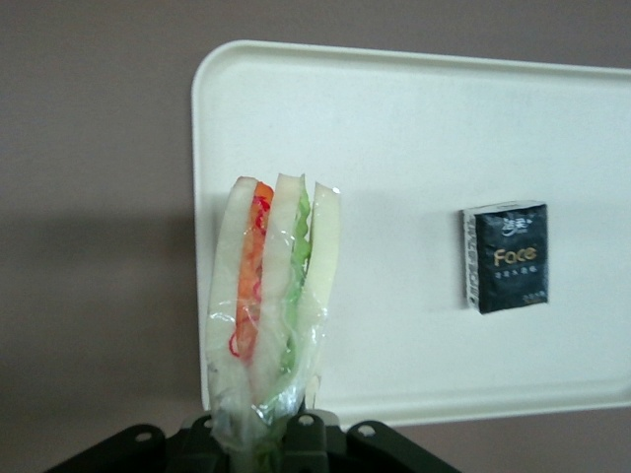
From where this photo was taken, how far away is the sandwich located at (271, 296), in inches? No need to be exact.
Its depth is about 5 inches.
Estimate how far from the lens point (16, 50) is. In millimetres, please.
It's roughly 227 millimetres from the lens.
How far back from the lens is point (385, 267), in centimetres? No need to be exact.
Around 28 centimetres.
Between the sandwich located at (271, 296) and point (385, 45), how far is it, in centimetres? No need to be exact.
Around 21 centimetres, point to point.
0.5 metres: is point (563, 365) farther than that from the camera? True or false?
false
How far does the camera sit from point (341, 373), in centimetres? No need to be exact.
Maybe 29 centimetres.
